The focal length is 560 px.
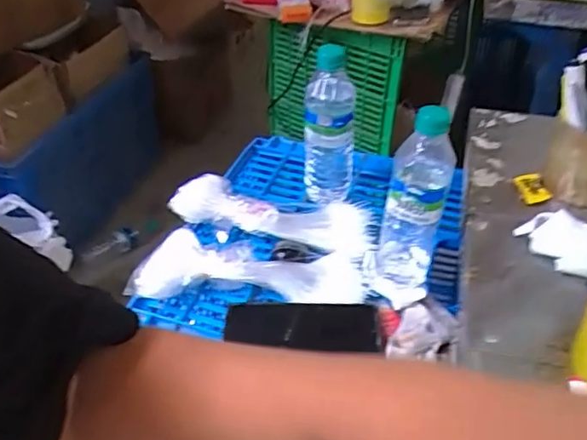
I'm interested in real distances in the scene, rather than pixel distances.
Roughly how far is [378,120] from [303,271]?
814mm

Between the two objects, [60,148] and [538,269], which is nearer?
[538,269]

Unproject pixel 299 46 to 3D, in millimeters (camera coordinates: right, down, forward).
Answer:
(15, -443, 1412)

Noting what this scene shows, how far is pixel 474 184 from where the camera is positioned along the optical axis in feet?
2.132

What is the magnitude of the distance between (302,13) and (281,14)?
78mm

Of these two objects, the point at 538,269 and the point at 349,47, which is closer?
the point at 538,269

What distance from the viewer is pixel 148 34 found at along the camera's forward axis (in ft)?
6.195

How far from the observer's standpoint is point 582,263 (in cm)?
52.5

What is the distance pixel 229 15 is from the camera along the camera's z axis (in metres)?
2.164

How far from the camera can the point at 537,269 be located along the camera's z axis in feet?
1.772

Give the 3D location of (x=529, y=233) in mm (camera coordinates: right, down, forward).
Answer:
(241, 14, 568)

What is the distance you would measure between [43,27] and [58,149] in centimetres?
32.2

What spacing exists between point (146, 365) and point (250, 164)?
0.626 meters

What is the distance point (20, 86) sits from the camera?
1338 millimetres

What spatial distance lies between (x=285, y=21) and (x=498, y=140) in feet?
2.611

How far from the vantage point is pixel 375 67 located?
4.268 feet

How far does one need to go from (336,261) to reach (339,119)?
0.178 meters

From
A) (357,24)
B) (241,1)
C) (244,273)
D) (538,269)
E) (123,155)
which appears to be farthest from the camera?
(123,155)

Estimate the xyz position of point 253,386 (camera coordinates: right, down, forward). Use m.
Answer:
(-0.017, 0.070, 0.238)

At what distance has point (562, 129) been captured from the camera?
0.582 meters

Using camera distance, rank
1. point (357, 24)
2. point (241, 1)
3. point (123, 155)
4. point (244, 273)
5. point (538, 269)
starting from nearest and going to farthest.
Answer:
1. point (538, 269)
2. point (244, 273)
3. point (357, 24)
4. point (241, 1)
5. point (123, 155)

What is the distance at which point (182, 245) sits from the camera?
2.209 feet

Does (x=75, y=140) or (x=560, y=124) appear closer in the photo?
(x=560, y=124)
